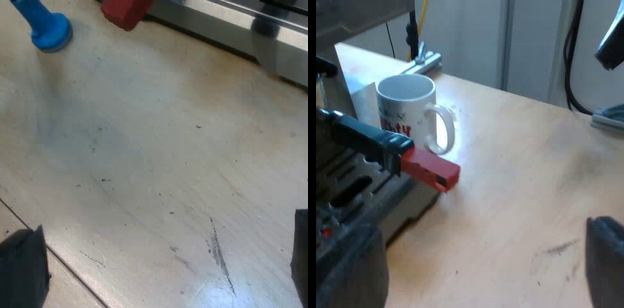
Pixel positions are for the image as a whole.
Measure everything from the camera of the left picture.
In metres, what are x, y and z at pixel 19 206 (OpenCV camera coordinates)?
(-0.137, 0.054, 0.405)

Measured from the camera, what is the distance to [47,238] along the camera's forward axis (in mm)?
379

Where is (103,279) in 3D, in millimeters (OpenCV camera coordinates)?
(-44, 110, 344)

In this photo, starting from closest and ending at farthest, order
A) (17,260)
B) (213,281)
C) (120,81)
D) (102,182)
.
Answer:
(17,260), (213,281), (102,182), (120,81)

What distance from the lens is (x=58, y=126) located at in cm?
43.1

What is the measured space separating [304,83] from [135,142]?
16.4 centimetres

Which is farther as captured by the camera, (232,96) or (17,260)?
(232,96)

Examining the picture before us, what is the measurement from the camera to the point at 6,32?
522 millimetres

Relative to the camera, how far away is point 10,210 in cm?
40.9

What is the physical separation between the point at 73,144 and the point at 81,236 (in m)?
0.101

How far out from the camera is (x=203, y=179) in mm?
350

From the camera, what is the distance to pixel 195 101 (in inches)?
15.18

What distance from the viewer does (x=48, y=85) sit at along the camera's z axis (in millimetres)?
460

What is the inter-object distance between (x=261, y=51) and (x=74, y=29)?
242 mm

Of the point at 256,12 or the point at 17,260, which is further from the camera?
the point at 256,12

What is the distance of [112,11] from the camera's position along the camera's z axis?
246mm

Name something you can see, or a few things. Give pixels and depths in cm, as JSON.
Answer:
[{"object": "tamper", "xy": [48, 26], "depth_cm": 46.1}]

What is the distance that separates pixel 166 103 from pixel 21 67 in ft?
0.670
